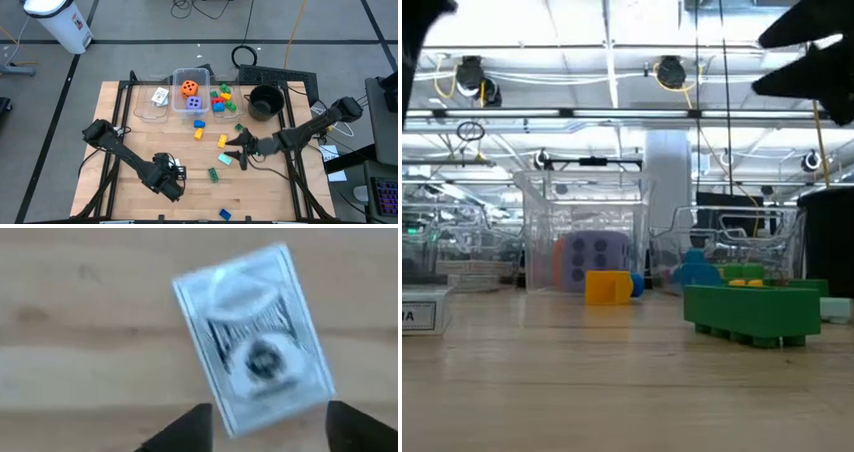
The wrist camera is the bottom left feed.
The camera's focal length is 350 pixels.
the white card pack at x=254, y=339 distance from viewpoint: 19.7 centimetres
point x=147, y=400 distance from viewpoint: 21.7 centimetres
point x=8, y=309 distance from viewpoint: 22.2 centimetres
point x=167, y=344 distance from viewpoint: 21.7 centimetres
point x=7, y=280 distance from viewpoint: 22.2 centimetres
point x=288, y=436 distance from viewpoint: 21.2 centimetres
